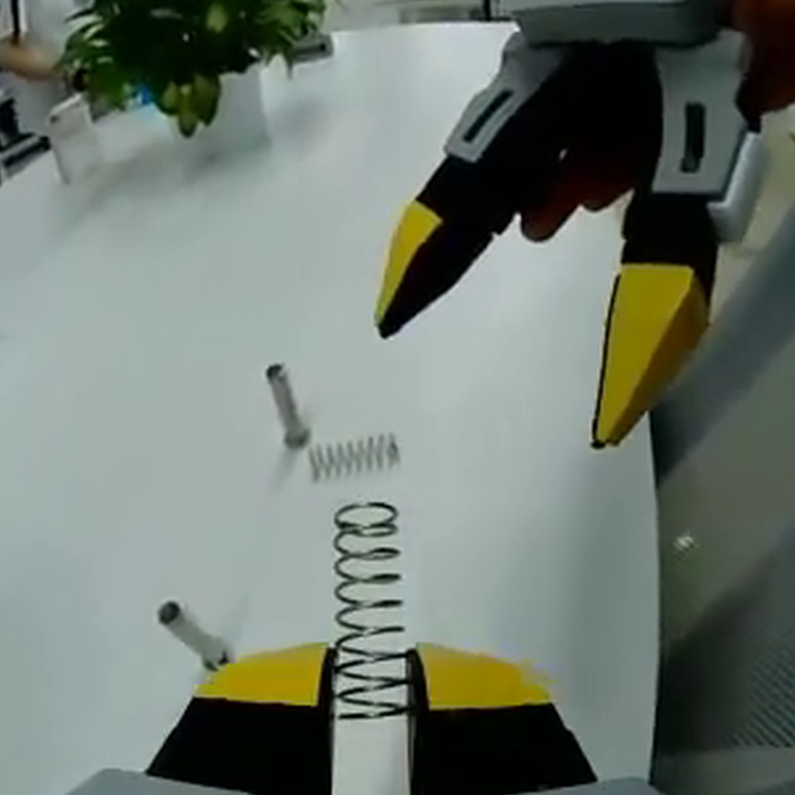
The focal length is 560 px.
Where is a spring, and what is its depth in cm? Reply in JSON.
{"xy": [375, 454], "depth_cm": 32.9}
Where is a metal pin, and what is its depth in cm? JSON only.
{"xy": [175, 617], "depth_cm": 20.9}
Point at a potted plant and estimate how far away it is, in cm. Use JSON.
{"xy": [169, 38], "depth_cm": 57.8}
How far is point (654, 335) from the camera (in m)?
0.12
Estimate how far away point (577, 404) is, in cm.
33.6
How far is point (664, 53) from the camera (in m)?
0.14
